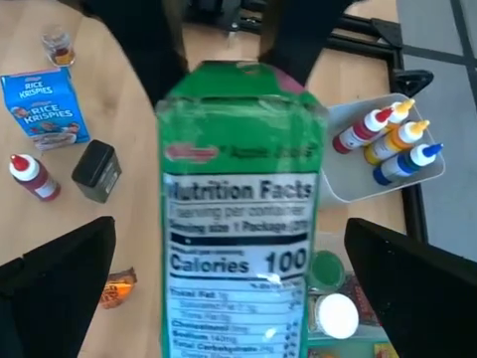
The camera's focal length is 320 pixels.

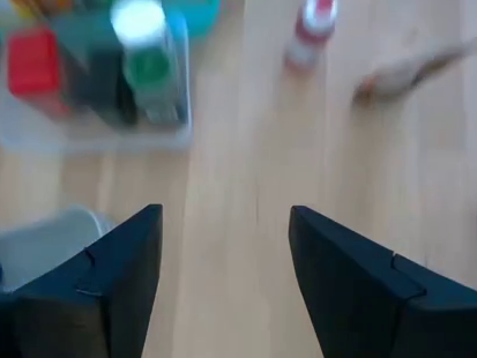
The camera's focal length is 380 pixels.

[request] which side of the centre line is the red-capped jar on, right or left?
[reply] Right.
